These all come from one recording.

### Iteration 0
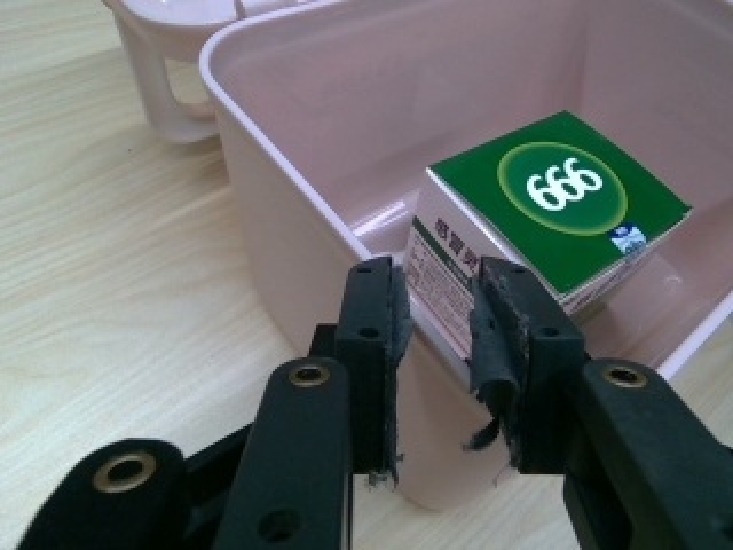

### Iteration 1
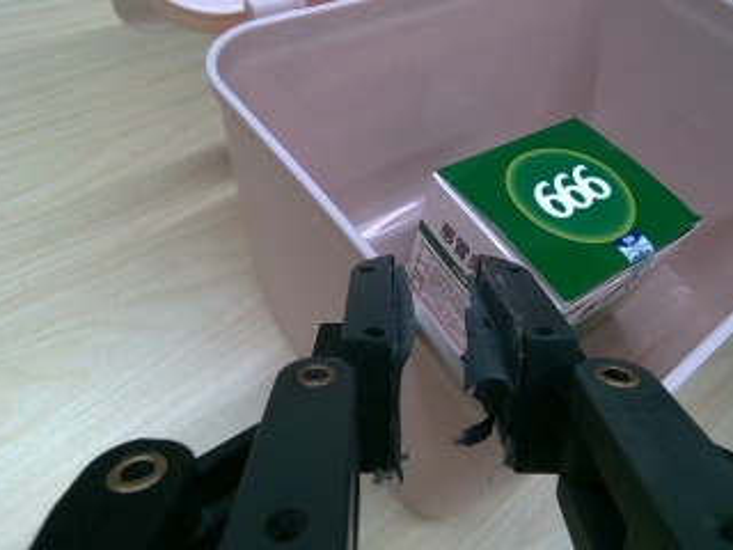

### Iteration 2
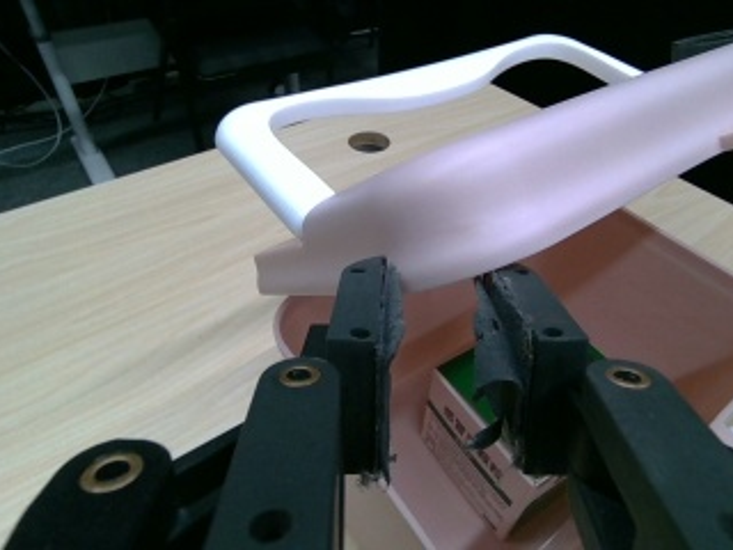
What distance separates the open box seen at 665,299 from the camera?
Close to 28.6 cm.
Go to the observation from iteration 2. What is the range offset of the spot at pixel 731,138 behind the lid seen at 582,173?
It's 4.0 cm deeper.
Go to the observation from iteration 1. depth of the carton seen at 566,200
Its depth is about 19.4 cm.
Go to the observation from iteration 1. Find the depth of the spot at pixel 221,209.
Roughly 28.0 cm.
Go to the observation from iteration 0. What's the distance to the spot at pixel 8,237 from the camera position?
Somewhere near 26.0 cm.
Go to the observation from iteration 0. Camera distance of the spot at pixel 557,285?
Looks like 17.2 cm.
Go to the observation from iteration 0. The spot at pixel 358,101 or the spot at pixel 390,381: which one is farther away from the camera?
The spot at pixel 358,101, by depth.
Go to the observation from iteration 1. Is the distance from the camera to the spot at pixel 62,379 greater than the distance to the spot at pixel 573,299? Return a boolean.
True
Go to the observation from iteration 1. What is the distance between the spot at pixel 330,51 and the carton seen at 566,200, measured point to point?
Around 10.8 cm.
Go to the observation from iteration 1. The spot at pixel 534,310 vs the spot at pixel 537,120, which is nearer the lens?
Pretty sure it's the spot at pixel 534,310.
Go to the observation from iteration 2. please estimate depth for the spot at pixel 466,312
It's about 34.1 cm away.
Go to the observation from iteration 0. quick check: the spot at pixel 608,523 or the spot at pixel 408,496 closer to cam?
Pretty sure it's the spot at pixel 608,523.
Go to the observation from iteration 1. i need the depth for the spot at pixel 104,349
I'd say 22.9 cm.
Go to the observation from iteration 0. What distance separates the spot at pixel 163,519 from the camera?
5.5 cm from the camera.
